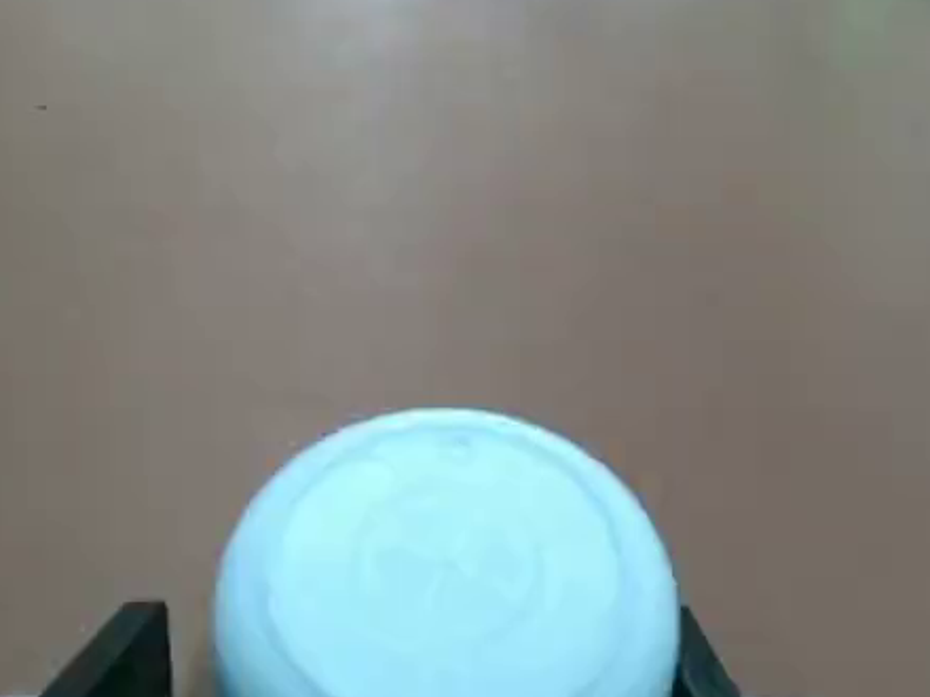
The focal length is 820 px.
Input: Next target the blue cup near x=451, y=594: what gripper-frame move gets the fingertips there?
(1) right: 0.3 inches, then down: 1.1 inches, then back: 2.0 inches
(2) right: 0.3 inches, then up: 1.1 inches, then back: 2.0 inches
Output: 2
